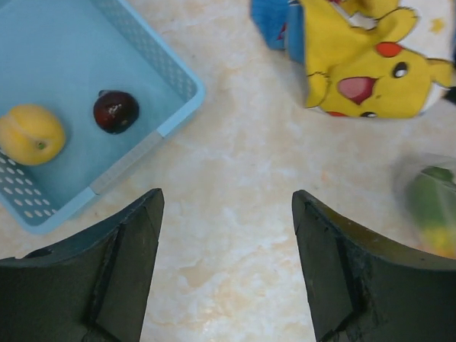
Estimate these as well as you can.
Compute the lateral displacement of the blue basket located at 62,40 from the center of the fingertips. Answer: 21.0 cm left
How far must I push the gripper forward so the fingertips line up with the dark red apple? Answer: 16.8 cm
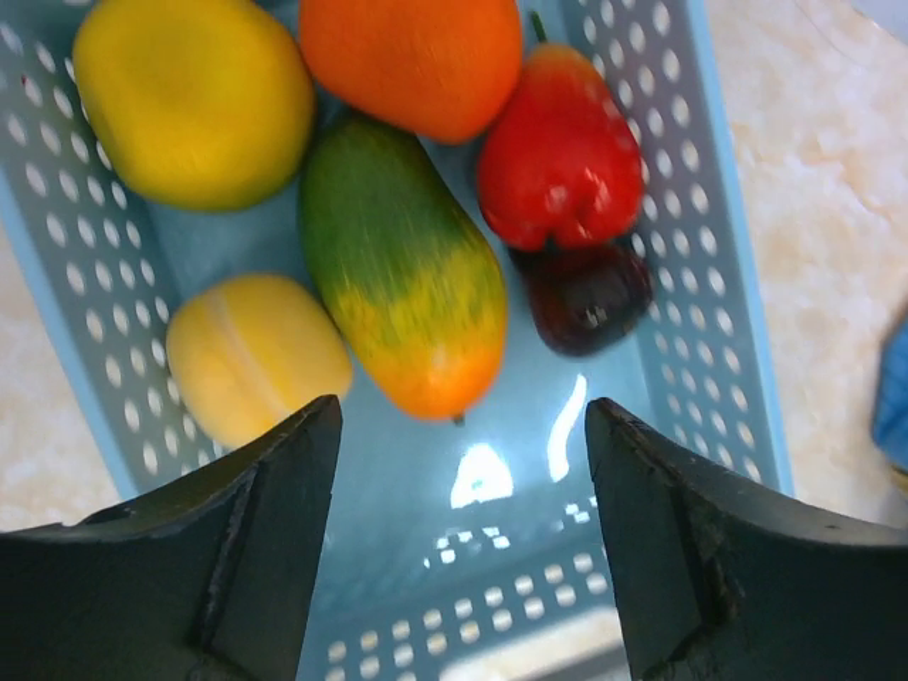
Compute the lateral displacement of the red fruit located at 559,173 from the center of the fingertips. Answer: 3.3 cm right
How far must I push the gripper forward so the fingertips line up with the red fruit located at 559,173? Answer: 8.9 cm
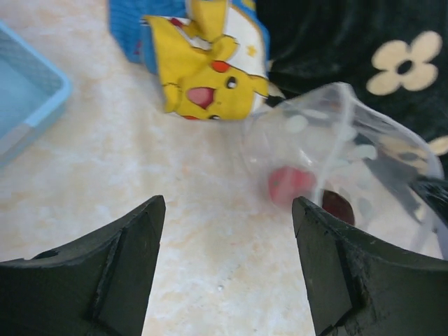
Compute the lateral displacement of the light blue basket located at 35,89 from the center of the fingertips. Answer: 24.7 cm left
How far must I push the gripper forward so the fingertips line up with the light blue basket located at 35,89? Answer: 21.4 cm
